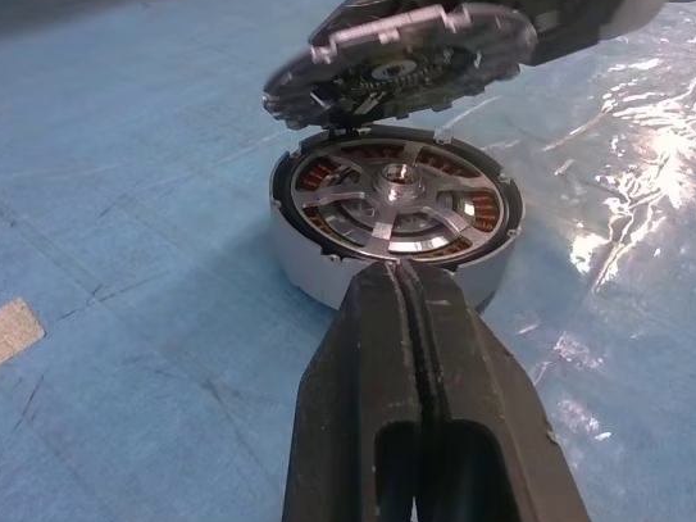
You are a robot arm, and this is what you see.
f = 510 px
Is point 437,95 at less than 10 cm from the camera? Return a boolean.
false
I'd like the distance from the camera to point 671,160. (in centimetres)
about 27.4 cm
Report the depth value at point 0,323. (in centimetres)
about 17.2 cm
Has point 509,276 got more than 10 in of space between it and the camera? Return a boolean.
false
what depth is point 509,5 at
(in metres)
about 0.160 m
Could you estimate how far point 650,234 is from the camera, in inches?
about 9.0 in
